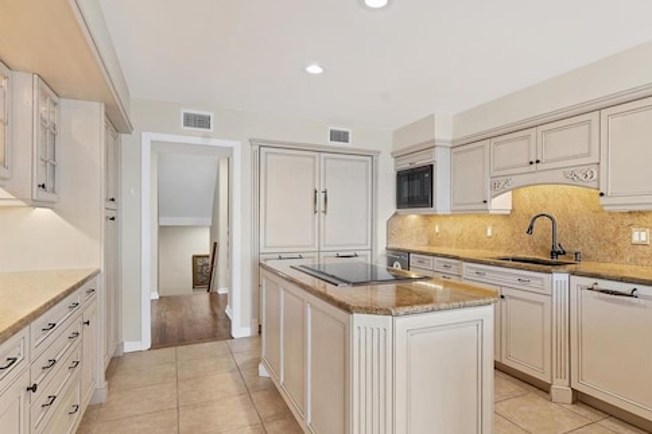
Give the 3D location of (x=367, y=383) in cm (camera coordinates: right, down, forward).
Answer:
(17, 67, 154)

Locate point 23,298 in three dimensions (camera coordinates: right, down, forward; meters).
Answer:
(-1.36, 0.38, 1.93)

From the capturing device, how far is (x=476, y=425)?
1.64 metres

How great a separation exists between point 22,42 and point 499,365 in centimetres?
388

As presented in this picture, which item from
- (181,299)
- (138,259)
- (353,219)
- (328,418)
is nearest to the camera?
(328,418)

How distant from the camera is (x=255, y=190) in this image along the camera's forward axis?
14.9ft

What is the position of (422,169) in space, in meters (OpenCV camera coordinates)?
(1.15, -0.56, 4.58)

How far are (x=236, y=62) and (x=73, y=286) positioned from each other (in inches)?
76.4

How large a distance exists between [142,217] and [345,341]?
313 cm

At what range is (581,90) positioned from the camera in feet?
9.44

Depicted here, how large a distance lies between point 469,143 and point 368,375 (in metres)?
3.21

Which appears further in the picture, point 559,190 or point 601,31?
point 559,190

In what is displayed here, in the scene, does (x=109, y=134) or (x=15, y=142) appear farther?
(x=109, y=134)

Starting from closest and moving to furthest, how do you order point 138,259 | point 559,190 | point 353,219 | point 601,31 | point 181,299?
point 601,31 < point 559,190 < point 138,259 < point 353,219 < point 181,299

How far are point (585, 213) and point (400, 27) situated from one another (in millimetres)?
2146

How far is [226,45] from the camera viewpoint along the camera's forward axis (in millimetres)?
2898

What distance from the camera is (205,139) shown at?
4.39 m

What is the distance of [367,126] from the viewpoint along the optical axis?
5.01 metres

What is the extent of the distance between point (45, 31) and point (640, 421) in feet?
12.8

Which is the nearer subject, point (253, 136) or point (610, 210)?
point (610, 210)

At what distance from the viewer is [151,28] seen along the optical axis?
271 centimetres

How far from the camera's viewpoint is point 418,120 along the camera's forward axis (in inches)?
183

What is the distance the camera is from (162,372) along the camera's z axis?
3.44 m
